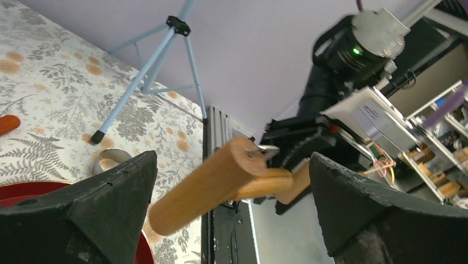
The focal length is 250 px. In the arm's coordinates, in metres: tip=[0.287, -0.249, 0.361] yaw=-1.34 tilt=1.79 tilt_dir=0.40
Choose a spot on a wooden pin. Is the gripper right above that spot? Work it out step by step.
Wooden pin: at (213, 183)
Going straight down, the gripper lands at: (168, 220)
Offset right in the image ≈ 0.006 m
Offset up in the image ≈ 0.003 m
Image right, in the arm's axes = (cos(yaw), sin(yaw)) = (cos(-1.34), sin(-1.34)) = (0.229, -0.973)
Image up, in the arm's axes = (-sin(yaw), cos(yaw)) = (0.973, 0.229)
Move = offset right × image right + offset up × image up = 0.006 × (0.229, -0.973) + 0.003 × (0.973, 0.229) = (0.004, -0.005) m
Goal = tip + move = (0.287, -0.249) + (0.004, -0.005) = (0.291, -0.254) m
Length of the move = √(0.004² + (-0.005)²) = 0.006 m
Lined up (within 0.02 m)? 0.006 < 0.02, so yes
